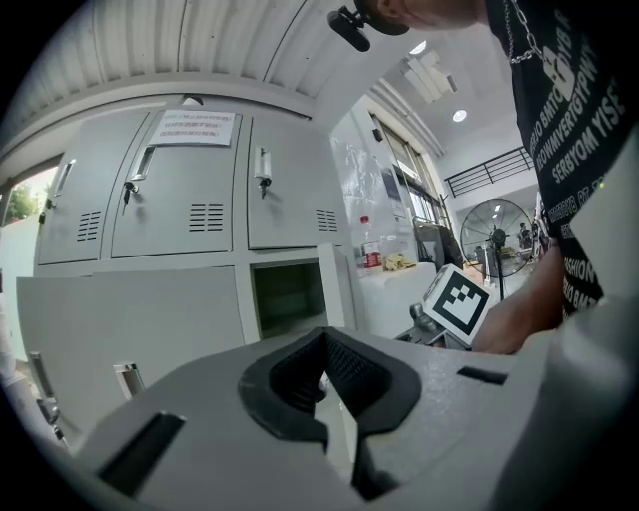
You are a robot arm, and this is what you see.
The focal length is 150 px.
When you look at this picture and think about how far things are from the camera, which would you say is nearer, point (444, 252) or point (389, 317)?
point (389, 317)
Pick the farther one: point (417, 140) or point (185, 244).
point (417, 140)
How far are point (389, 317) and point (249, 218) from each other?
approximately 45.4 cm
